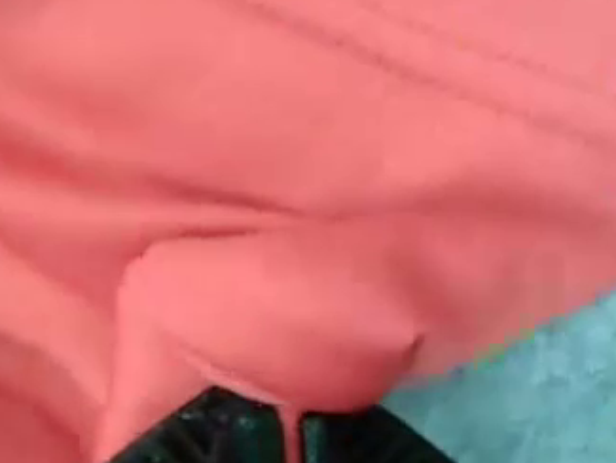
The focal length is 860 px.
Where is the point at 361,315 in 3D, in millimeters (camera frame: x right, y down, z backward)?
(7, 12, -117)

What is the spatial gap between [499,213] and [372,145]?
0.02m

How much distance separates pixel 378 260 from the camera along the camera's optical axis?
11.8 centimetres

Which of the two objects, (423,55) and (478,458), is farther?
(478,458)

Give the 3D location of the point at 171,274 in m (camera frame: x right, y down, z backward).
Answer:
(-0.019, 0.006, -0.120)

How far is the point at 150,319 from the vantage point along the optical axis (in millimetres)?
121

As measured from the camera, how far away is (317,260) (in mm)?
117

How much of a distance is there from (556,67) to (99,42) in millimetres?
59

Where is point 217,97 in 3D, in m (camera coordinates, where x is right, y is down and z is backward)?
(-0.012, -0.017, -0.114)

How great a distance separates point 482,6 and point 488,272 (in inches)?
1.39

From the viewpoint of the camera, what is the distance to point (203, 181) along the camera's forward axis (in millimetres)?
119

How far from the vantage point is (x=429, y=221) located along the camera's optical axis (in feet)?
0.39

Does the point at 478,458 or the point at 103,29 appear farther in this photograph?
the point at 478,458

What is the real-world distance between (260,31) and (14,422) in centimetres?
7.1

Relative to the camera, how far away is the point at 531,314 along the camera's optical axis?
125 mm

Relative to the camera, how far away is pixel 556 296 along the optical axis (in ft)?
0.41

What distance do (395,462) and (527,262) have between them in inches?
1.37

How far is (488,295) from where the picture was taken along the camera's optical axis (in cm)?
12.1

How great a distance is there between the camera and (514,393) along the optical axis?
0.13m
